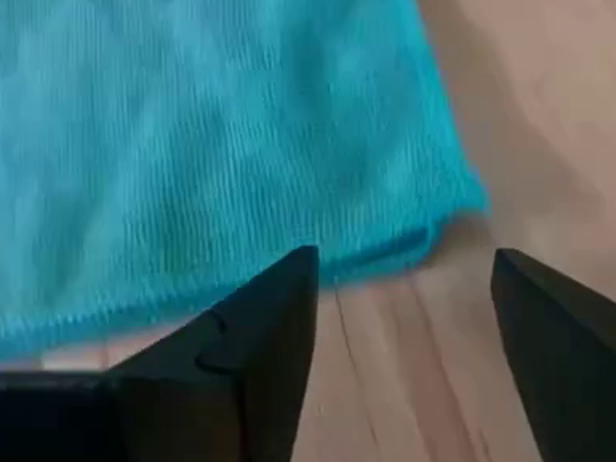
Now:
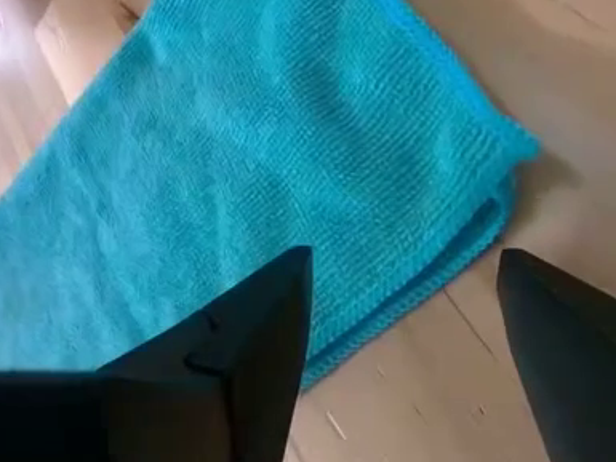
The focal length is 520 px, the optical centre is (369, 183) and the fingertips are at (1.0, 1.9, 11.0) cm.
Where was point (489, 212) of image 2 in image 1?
[417, 239]
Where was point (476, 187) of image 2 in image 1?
[416, 212]
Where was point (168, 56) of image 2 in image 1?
out of view
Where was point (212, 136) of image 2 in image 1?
[171, 44]
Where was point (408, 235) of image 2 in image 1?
[330, 226]
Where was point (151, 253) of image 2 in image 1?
[40, 124]
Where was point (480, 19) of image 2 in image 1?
[477, 79]
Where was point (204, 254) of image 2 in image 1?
[105, 154]
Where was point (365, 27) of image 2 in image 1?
[376, 28]
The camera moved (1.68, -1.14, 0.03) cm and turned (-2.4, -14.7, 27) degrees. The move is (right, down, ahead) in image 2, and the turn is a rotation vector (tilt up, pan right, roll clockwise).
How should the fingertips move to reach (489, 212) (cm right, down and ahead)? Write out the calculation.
Match in image 1: (417, 239)
Lens distortion: small
With the camera's turn undone = (417, 239) rotated by (2.4, 14.7, -27) degrees = (569, 159)
Shift in x = 569 − 489 = 80 px
Pixels from centre = 569 − 369 = 200 px
Depth = (focal length × move right − pixels from centre × move ahead) ÷ shift = (520 × 1.68 − 200 × 0.03) ÷ 80 = (873.6 − 6) ÷ 80 = 867.6 ÷ 80 = 10.8 cm
Right of the camera = (x − centre x) × depth ÷ focal length = (489 − 369) × 10.8 ÷ 520 = 2.5 cm
Down from the camera = (y − centre y) × depth ÷ focal length = (212 − 183) × 10.8 ÷ 520 = 0.6 cm
From the fingertips = (right, down, depth) − fingertips = (2.5, 0.6, 10.8) − (1.0, 1.9, 11.0) = (1.5, -1.3, -0.2) cm
If I closed now, would that point be between the fingertips? maybe
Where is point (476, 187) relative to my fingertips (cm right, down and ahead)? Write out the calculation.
Match in image 1: (416, 212)
Lens distortion: small
With the camera's turn undone = (416, 212) rotated by (2.4, 14.7, -27) degrees = (555, 134)
Shift in x = 555 − 476 = 79 px
Pixels from centre = 555 − 369 = 186 px
Depth = (focal length × move right − pixels from centre × move ahead) ÷ shift = (520 × 1.68 − 186 × 0.03) ÷ 79 = (873.6 − 5.58) ÷ 79 = 868.02 ÷ 79 = 11.0 cm
Right of the camera = (x − centre x) × depth ÷ focal length = (476 − 369) × 11.0 ÷ 520 = 2.3 cm
Down from the camera = (y − centre y) × depth ÷ focal length = (187 − 183) × 11.0 ÷ 520 = 0.1 cm
From the fingertips = (right, down, depth) − fingertips = (2.3, 0.1, 11.0) − (1.0, 1.9, 11.0) = (1.3, -1.8, 0.0) cm
If I closed now, would that point be between the fingertips? maybe
